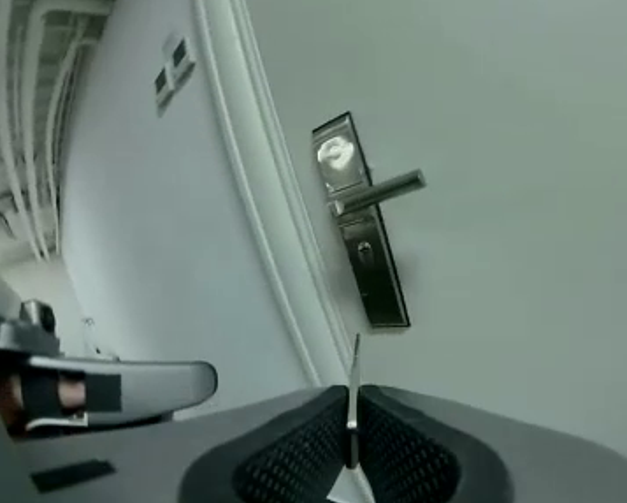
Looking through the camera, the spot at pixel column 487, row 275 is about 0.29m away.
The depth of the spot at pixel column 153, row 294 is 1.07m.
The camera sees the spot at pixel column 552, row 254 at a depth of 0.24m.
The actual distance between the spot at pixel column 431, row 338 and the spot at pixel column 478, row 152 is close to 0.27m.
